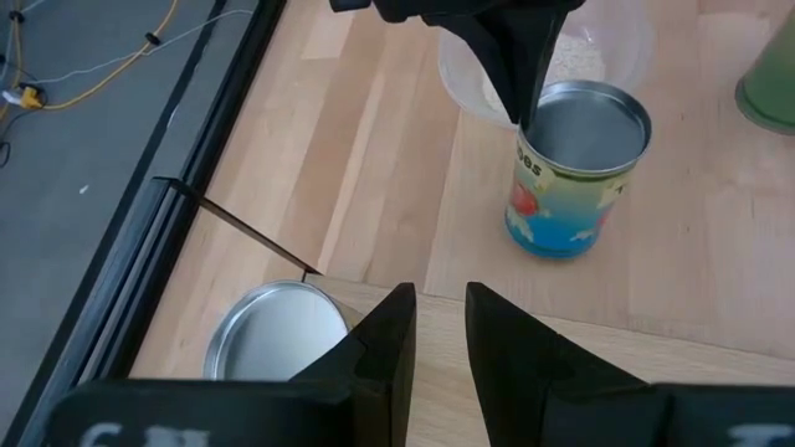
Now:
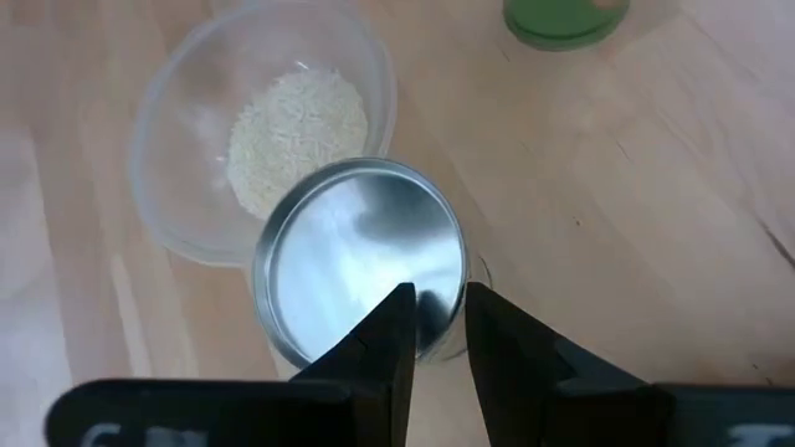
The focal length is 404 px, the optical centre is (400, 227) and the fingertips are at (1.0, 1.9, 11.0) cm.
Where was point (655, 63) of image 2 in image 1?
out of view
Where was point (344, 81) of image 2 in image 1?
[600, 59]
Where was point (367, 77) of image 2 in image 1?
[620, 64]
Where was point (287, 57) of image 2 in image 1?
[580, 23]
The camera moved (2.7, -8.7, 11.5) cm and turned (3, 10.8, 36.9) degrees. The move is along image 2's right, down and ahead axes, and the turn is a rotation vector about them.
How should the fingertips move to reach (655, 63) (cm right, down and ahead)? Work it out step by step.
Same point in image 1: out of view, so can't triangulate
Estimated depth: about 20.3 cm
Right of the camera: about 13.0 cm
Down from the camera: about -8.4 cm
From the fingertips = (right, down, depth) - fingertips = (13.0, -8.4, 20.3) - (1.0, 1.9, 11.0) = (12.0, -10.3, 9.3) cm
Between the fingers? no
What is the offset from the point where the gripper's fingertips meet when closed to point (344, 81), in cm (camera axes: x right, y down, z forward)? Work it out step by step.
Same point in image 1: (600, 59)
Lens distortion: too large to triangulate
Estimated depth: about 23.8 cm
Right of the camera = (x - centre x) * depth / focal length = (344 - 400) * 23.8 / 404 = -3.3 cm
Down from the camera = (y - centre y) * depth / focal length = (81 - 227) * 23.8 / 404 = -8.6 cm
From the fingertips = (right, down, depth) - fingertips = (-3.3, -8.6, 23.8) - (1.0, 1.9, 11.0) = (-4.3, -10.5, 12.8) cm
Between the fingers? no
